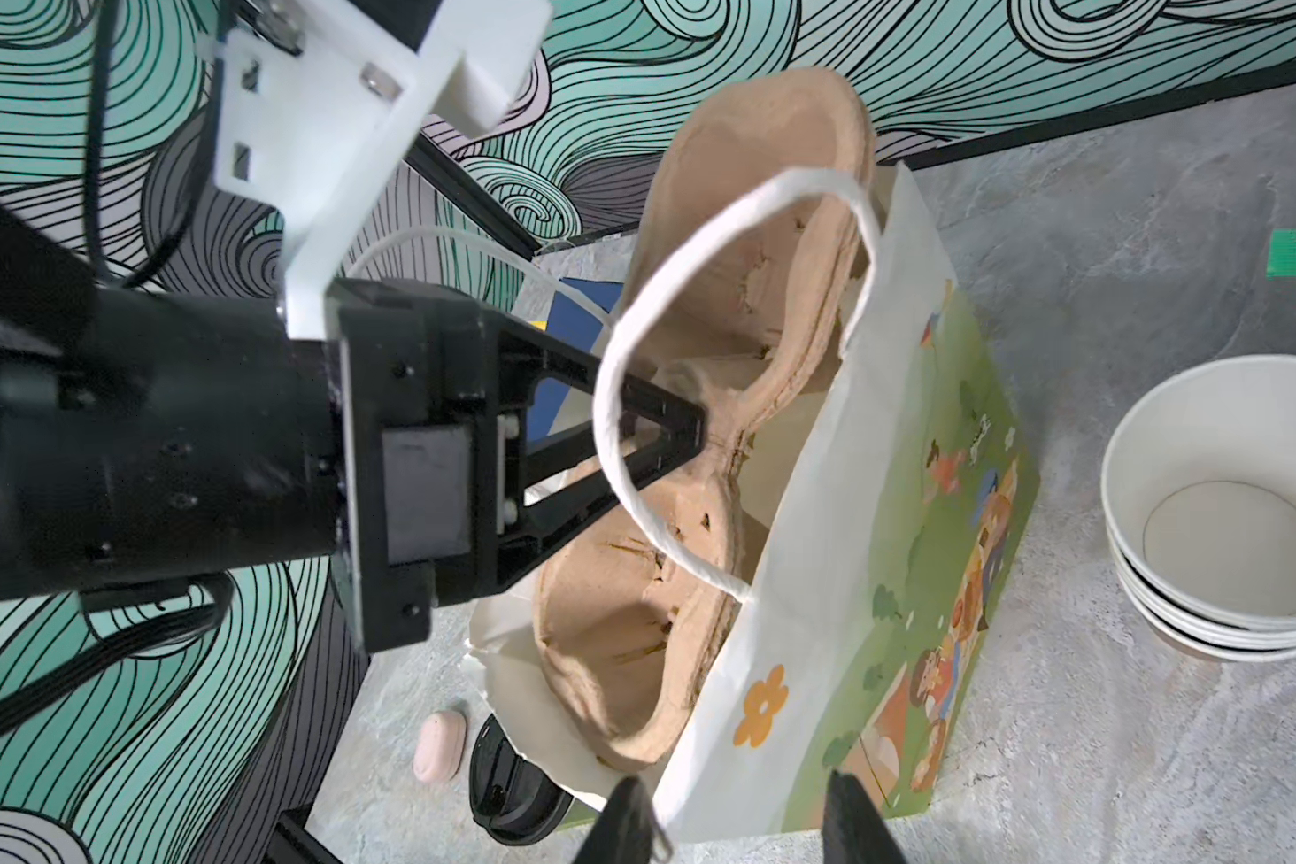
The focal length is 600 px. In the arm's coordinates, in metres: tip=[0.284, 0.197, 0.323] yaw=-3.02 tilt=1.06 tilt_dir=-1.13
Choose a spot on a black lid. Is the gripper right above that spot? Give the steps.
Black lid: at (516, 779)
Going straight down, the gripper lands at: (726, 808)
Offset right in the image ≈ -0.261 m
Offset up in the image ≈ 0.022 m
Image right, in the arm's axes = (cos(yaw), sin(yaw)) = (cos(-3.02), sin(-3.02)) = (-0.993, -0.121)
Image up, in the arm's axes = (-sin(yaw), cos(yaw)) = (0.121, -0.993)
Move = offset right · image right + offset up · image up = -0.261 · (-0.993, -0.121) + 0.022 · (0.121, -0.993) = (0.262, 0.010) m
Target = tip + move = (0.284, 0.197) + (0.262, 0.010) = (0.546, 0.207) m
Distance to move = √(0.262² + 0.010²) = 0.262 m
Lined up (within 0.02 m)? 0.262 ≥ 0.02, so no
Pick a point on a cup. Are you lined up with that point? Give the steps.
Cup: at (1277, 488)
Going straight down, the gripper lands at: (726, 808)
Offset right in the image ≈ 0.147 m
Offset up in the image ≈ 0.112 m
Image right, in the arm's axes = (cos(yaw), sin(yaw)) = (cos(-3.02), sin(-3.02)) = (-0.993, -0.121)
Image up, in the arm's axes = (-sin(yaw), cos(yaw)) = (0.121, -0.993)
Move = offset right · image right + offset up · image up = 0.147 · (-0.993, -0.121) + 0.112 · (0.121, -0.993) = (-0.132, -0.129) m
Target = tip + move = (0.284, 0.197) + (-0.132, -0.129) = (0.152, 0.068) m
Distance to move = √((-0.132)² + (-0.129)²) = 0.185 m
Lined up (within 0.02 m)? 0.185 ≥ 0.02, so no
